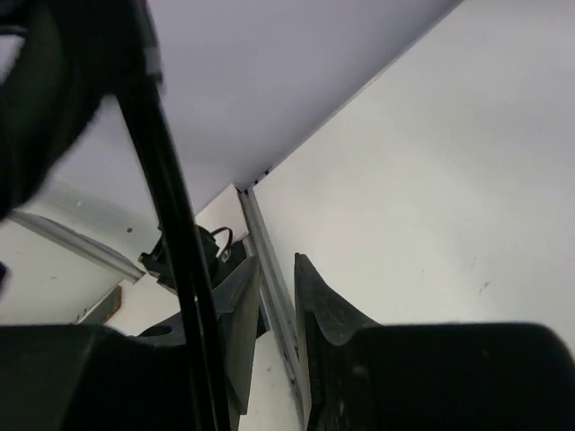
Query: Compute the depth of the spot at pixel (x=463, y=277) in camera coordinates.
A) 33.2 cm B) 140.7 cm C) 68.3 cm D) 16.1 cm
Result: A) 33.2 cm
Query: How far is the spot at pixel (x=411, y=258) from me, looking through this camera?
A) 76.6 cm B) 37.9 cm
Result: B) 37.9 cm
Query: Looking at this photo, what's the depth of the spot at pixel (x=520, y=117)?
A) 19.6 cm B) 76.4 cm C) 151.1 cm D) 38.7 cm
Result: D) 38.7 cm
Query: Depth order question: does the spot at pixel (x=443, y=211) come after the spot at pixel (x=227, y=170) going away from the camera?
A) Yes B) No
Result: B) No
